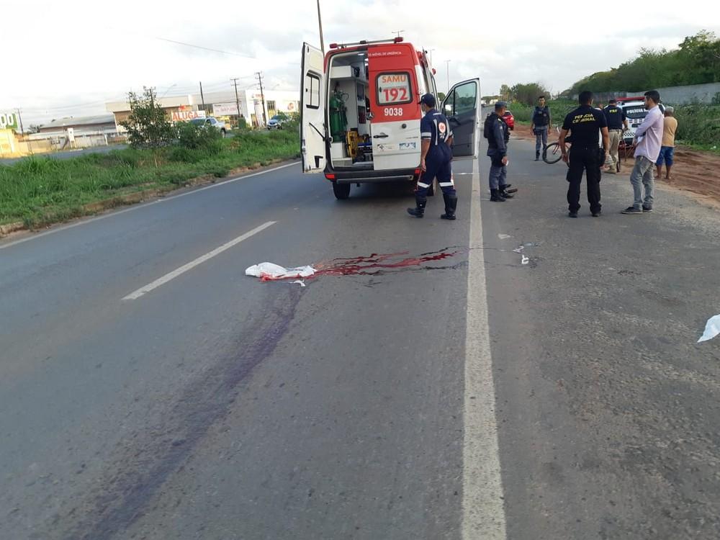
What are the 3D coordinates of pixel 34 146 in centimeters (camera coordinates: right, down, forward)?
(-3144, -1192, 5628)

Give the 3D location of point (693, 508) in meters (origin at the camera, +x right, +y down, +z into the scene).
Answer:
(1.37, 0.98, 2.40)

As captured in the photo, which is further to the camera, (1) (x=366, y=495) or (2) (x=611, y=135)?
(2) (x=611, y=135)

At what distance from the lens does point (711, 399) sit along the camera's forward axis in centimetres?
325

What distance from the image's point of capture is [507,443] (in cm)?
294

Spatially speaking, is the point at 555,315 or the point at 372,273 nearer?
the point at 555,315

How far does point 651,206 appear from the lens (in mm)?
8914

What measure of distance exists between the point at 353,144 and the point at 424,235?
5.28 m

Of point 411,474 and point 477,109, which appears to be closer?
point 411,474

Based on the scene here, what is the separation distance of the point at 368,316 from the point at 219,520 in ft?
8.38

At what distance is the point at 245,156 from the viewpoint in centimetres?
2562

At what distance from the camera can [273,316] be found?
5.03m

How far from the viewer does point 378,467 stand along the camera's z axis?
2809 mm

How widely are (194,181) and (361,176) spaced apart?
856 cm

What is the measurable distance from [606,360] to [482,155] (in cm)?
1839

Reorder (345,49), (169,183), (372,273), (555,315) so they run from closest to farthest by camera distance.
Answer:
(555,315) < (372,273) < (345,49) < (169,183)

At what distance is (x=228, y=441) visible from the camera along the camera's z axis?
3.12 metres

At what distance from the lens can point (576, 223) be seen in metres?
8.20

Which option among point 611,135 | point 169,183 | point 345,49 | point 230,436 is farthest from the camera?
point 169,183

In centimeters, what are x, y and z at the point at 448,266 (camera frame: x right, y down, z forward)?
(95, -4, 625)

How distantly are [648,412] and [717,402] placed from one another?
42cm

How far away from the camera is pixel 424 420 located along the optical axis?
320 cm

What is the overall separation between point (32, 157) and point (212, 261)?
48.8ft
